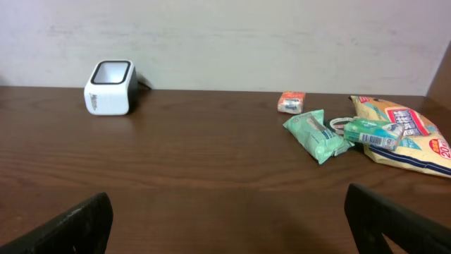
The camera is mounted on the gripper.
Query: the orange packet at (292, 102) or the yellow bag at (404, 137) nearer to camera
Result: The yellow bag.
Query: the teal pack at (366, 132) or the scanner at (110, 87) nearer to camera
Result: The teal pack.
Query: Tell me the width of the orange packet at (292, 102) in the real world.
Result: 5.3 cm.
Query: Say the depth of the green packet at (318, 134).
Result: 37.9 cm.
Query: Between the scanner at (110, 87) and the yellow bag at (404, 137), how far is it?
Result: 54.0 cm.
